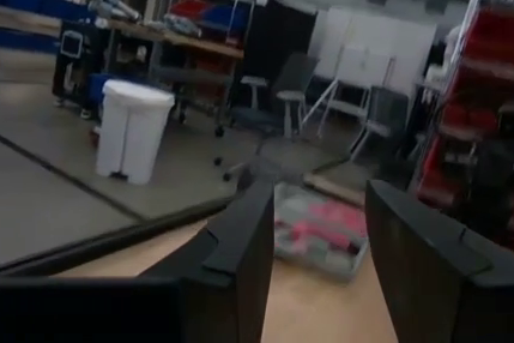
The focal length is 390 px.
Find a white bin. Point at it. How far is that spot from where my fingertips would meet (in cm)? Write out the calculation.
Where the fingertips would meet: pixel (322, 198), depth ≈ 11.0 cm
White bin: pixel (135, 103), depth ≈ 248.8 cm
Forward = object depth − fingertip depth = 248.8 − 11.0 = 237.8 cm
Right of the fingertips ≈ -97.7 cm
Down from the fingertips ≈ -19.1 cm
Straight-line distance = √(forward² + right² + down²) = √(237.8² + (-97.7)² + (-19.1)²) = 257.8 cm
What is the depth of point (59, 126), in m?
3.350
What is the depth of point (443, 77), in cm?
223.9
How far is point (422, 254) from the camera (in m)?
0.072
